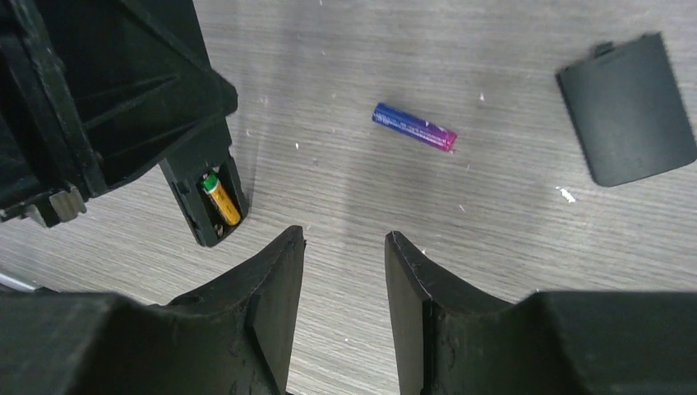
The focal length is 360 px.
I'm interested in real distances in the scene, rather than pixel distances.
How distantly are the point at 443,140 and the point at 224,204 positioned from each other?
0.409ft

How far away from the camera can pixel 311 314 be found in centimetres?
23.1

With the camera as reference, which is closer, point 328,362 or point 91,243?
point 328,362

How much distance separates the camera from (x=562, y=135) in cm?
16.5

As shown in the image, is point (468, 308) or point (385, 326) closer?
point (468, 308)

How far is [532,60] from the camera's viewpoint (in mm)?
163

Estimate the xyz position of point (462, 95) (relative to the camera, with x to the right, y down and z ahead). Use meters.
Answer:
(0.055, -0.052, 0.176)

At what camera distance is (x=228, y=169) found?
0.194 metres

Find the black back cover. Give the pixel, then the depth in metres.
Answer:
[628, 108], 0.151 metres

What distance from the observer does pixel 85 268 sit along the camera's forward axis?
29.7 cm

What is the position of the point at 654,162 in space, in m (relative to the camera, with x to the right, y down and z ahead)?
(0.131, -0.016, 0.151)

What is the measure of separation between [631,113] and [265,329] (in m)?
0.170

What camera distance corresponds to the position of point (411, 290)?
84mm

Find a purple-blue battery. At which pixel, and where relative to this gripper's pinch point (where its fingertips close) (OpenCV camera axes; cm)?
(413, 127), offset (3.5, -5.3, 2.8)

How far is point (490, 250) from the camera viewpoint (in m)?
0.186

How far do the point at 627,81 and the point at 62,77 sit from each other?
0.658ft

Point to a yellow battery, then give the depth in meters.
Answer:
(221, 203), 0.200 meters

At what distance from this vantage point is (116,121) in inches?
4.73

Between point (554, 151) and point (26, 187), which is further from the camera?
point (554, 151)

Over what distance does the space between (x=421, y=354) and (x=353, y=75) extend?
0.510ft
